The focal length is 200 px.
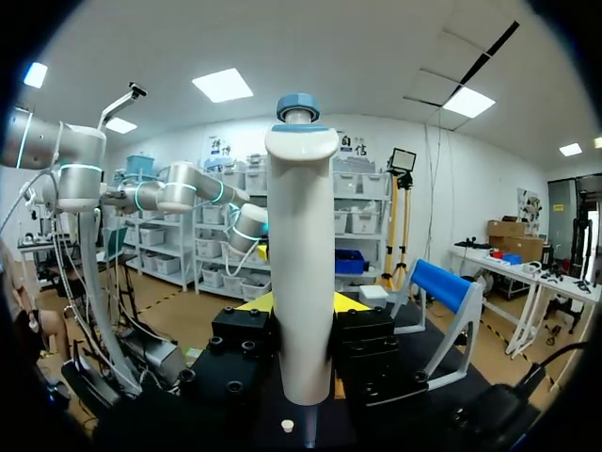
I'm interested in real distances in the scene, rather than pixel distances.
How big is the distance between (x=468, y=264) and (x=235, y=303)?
3.460m

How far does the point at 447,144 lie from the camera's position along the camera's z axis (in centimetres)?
239.2

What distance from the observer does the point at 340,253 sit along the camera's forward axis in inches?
96.86

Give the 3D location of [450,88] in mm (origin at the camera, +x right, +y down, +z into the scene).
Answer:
(1652, -1484, 1424)

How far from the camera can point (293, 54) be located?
1.393m

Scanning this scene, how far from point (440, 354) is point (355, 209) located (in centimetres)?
179.9

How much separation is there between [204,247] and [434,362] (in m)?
2.504

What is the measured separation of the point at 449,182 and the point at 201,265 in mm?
3855

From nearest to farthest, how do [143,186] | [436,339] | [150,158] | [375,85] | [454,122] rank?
1. [436,339]
2. [143,186]
3. [375,85]
4. [454,122]
5. [150,158]

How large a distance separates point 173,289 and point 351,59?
3.527m

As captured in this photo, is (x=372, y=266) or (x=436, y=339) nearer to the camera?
(x=436, y=339)

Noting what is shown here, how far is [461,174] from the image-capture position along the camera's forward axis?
2370 mm

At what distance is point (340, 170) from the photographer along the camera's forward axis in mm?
2575

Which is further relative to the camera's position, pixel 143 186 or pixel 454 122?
pixel 454 122

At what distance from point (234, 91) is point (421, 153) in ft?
8.837

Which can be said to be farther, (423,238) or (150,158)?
(150,158)

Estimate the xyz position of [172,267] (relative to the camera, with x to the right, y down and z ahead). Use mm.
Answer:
(-2085, 761, 2560)

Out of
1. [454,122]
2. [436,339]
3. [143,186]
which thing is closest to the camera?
[436,339]

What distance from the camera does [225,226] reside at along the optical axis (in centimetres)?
223.0

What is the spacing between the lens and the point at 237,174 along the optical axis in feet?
7.231

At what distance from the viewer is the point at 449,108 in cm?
179.5

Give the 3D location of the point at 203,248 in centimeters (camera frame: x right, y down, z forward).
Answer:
(-127.4, 35.9, 225.3)

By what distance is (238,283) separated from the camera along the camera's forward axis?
218.8cm
